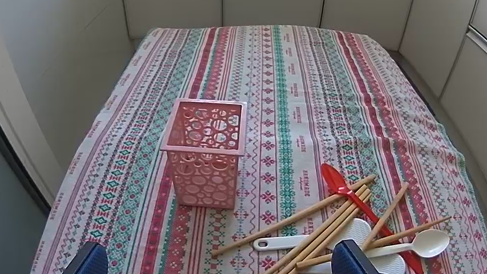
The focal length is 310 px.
What is the maximum extent of the pink perforated basket, in centimeters? No need to be exact. Answer: 12
Grasp planning: width of the pink perforated basket, in centimeters? No need to be exact. Answer: 7
What distance separates the wooden chopstick at pixel column 418, row 228 from the pink perforated basket at pixel column 206, row 132, in centimeters? No need to be exact. Answer: 29
